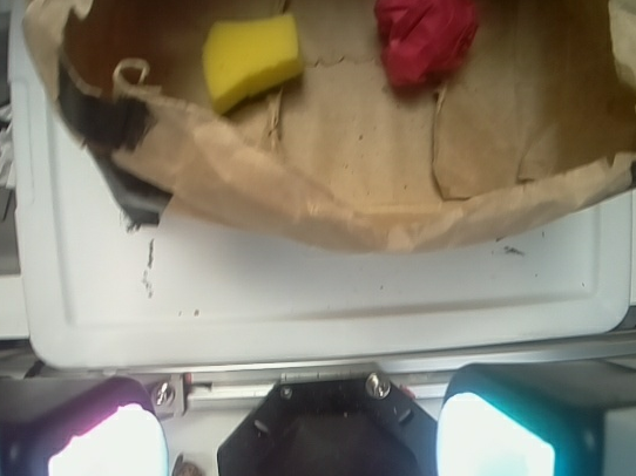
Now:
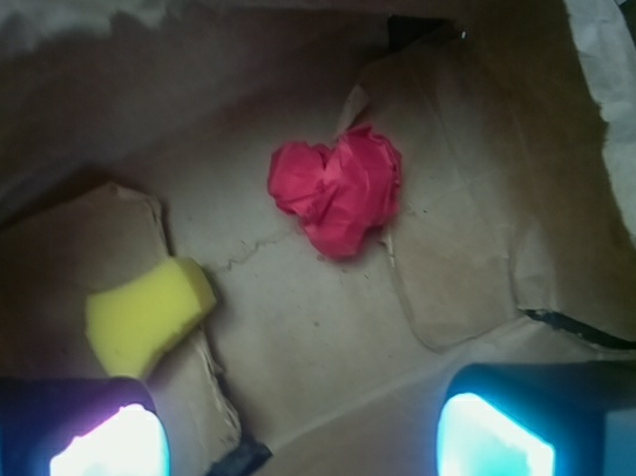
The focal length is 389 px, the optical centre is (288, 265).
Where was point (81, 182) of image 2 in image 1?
out of view
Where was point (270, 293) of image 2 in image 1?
[337, 98]
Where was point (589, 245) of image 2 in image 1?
[588, 127]
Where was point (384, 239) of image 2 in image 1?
[438, 91]
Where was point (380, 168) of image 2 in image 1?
[463, 15]
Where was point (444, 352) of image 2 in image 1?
[447, 198]
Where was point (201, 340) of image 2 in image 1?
[276, 100]
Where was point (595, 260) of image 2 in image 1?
[589, 137]
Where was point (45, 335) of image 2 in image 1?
[156, 56]
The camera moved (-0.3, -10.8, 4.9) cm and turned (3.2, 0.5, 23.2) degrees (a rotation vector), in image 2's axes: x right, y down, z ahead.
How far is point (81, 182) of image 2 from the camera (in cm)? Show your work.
Same point in image 1: out of view, so can't triangulate
Depth by eye: about 18.5 cm
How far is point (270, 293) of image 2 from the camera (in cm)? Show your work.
Same point in image 1: (337, 98)
Lens distortion: small
With the camera's turn undone = (337, 98) rotated by (-3.2, -0.5, -23.2) degrees = (269, 118)
Disparity in y = 118 - 293 = -175 px
Pixels from centre = 118 - 265 = -147 px
Depth = (focal length * move down - pixels from centre * move ahead) / disparity = (389 * (-10.8) - (-147) * 4.9) / (-175) = (-4201.2 - (-720.3)) / (-175) = -3480.9 / (-175) = 19.9 cm
